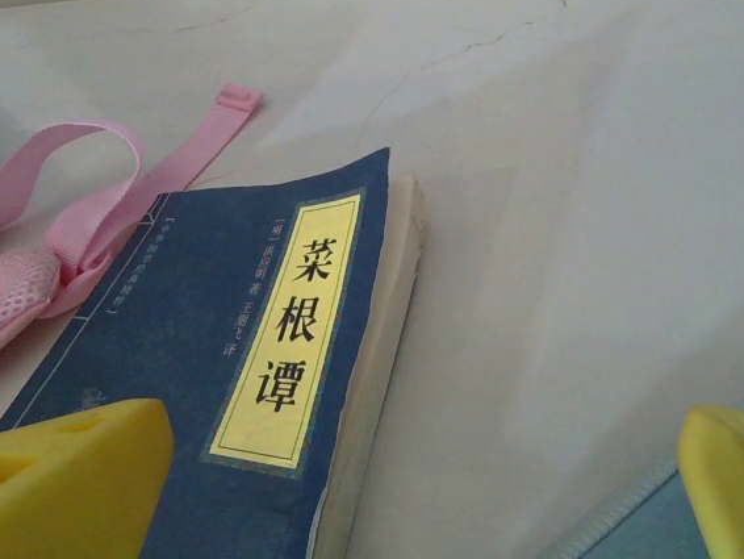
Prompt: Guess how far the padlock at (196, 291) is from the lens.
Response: Padlock not visible

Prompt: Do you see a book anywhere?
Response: Yes

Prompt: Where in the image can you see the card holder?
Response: Not in frame

